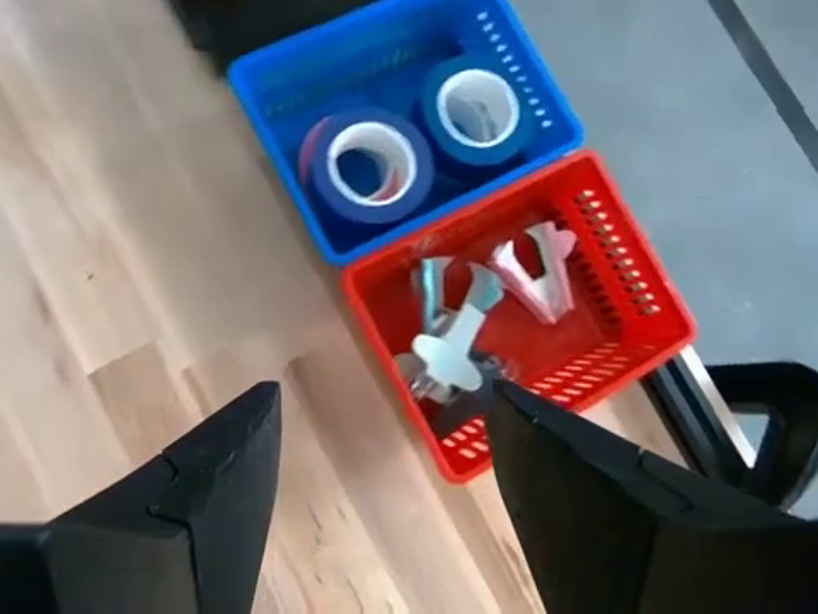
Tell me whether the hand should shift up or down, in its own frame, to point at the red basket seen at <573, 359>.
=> Go down.
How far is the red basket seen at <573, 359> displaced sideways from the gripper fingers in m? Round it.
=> Around 0.12 meters right.
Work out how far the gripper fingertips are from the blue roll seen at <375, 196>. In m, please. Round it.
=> The gap is 0.20 meters.
